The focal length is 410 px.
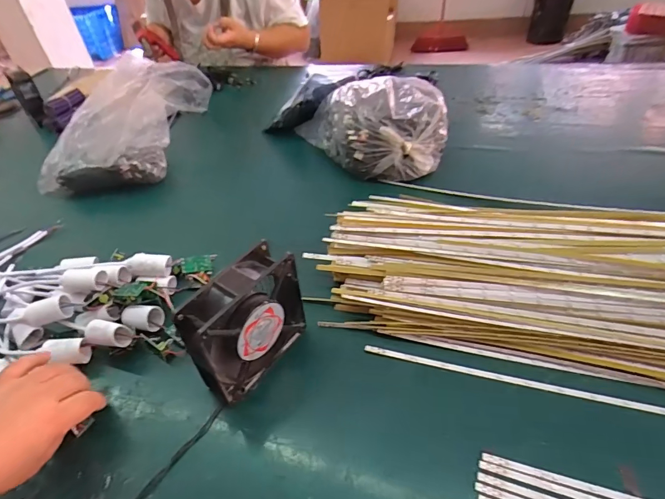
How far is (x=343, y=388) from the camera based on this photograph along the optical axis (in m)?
0.407

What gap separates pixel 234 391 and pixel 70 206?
55.6 centimetres

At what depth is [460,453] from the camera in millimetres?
355

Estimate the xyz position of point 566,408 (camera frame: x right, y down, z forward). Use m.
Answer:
(0.210, 0.144, 0.394)

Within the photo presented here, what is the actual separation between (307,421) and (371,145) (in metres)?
0.416

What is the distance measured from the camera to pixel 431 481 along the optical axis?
1.101 ft

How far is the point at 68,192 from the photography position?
2.360 ft

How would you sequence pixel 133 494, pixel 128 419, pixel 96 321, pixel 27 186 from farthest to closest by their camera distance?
pixel 27 186 → pixel 96 321 → pixel 128 419 → pixel 133 494

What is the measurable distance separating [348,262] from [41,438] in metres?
0.342

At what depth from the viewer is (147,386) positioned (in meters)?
0.415

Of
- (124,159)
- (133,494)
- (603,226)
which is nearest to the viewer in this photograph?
(133,494)

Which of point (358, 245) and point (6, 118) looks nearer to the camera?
point (358, 245)

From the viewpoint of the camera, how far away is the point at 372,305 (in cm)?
45.8

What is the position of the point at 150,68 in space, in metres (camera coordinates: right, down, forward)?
(-0.373, -0.371, 0.801)

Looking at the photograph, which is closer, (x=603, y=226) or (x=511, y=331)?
(x=511, y=331)

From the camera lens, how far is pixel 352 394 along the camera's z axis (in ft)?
1.316

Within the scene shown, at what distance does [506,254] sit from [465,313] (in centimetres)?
7.7

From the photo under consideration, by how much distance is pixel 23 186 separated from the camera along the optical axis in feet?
2.491

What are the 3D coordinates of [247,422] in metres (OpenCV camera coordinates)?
(-0.083, 0.167, 0.384)

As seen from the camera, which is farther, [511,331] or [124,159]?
[124,159]

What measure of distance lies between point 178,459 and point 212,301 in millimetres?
152

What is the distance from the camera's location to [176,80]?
82.3 cm

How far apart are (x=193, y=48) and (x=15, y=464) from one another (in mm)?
1226
